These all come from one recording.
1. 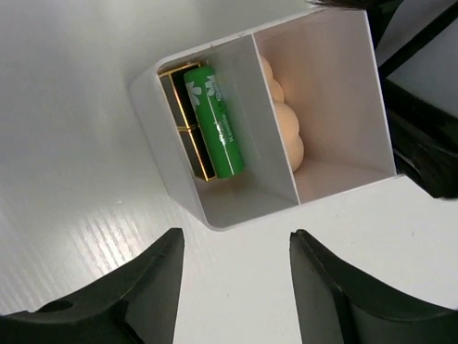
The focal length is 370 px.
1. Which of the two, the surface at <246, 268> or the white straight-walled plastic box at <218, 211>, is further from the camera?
the surface at <246, 268>
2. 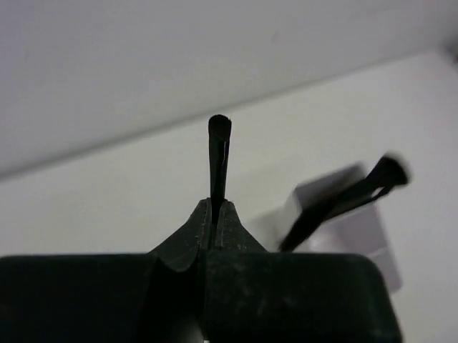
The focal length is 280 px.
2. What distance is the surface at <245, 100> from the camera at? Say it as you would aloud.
fifty-one centimetres
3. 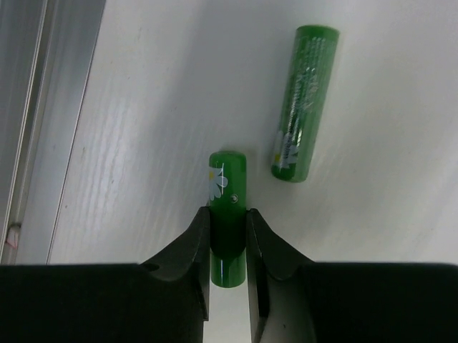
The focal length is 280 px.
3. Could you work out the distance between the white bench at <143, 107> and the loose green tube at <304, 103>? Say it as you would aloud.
eight centimetres
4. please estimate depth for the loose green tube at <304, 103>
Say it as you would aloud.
thirteen centimetres
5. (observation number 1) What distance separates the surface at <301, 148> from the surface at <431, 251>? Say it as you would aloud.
twenty-six centimetres
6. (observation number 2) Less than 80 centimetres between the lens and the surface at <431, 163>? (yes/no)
yes
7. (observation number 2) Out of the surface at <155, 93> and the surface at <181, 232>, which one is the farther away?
the surface at <155, 93>
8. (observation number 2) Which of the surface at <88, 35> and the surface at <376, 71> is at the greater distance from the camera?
the surface at <376, 71>
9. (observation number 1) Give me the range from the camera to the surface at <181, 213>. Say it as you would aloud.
twenty-six centimetres
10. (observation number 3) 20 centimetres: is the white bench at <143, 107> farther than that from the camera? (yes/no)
no
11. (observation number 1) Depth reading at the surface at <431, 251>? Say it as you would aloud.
forty centimetres
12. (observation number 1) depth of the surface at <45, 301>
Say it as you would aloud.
twenty-three centimetres
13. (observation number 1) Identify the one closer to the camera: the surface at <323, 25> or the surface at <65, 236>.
the surface at <323, 25>
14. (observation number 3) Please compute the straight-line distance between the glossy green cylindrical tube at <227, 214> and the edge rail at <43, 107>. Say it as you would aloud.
eleven centimetres
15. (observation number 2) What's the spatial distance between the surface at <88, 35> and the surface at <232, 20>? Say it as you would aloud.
eighteen centimetres
